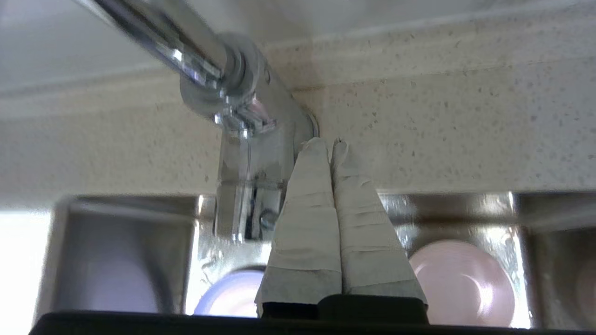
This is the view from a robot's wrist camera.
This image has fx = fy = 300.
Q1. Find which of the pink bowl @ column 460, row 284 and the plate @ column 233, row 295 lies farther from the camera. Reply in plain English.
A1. Comparing the plate @ column 233, row 295 and the pink bowl @ column 460, row 284, the more distant object is the plate.

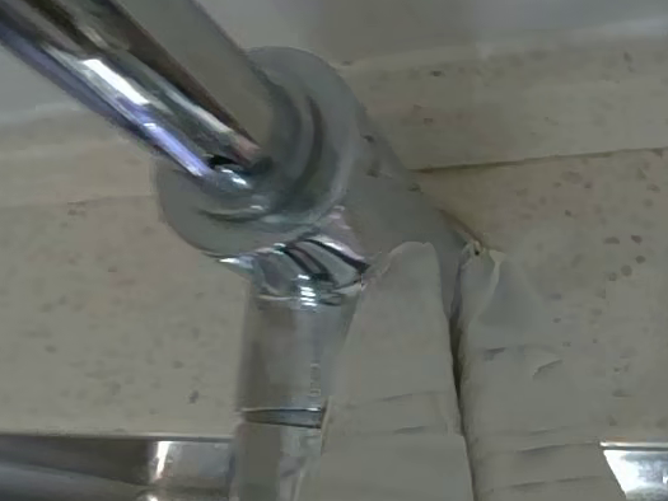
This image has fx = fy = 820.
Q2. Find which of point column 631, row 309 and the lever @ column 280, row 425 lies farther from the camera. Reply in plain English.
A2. Comparing the lever @ column 280, row 425 and point column 631, row 309, the more distant object is point column 631, row 309.

